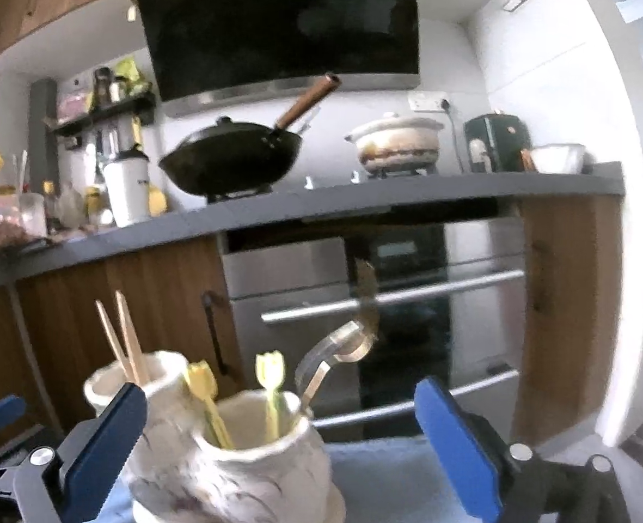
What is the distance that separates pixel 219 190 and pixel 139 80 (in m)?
0.594

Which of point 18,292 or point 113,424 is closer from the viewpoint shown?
point 113,424

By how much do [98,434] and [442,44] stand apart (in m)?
1.542

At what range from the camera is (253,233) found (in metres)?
0.609

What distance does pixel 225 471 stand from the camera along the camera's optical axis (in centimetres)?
16.7

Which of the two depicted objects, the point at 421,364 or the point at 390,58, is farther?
the point at 390,58

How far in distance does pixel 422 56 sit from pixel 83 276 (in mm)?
1348

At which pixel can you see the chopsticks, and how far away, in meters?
(132, 347), 0.237 meters

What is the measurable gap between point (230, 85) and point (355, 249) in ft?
2.555

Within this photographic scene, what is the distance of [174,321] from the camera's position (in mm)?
537

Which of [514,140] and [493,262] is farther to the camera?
[514,140]

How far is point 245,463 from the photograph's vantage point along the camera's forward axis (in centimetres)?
16.3

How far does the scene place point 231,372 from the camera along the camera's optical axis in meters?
0.556

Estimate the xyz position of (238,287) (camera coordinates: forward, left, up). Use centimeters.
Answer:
(54.9, 13.9, -4.4)

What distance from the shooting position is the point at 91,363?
20.62 inches

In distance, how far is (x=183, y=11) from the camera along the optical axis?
76.5cm

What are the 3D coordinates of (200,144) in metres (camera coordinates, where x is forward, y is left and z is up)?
(0.665, 0.255, 0.260)

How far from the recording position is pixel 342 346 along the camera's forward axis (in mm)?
199
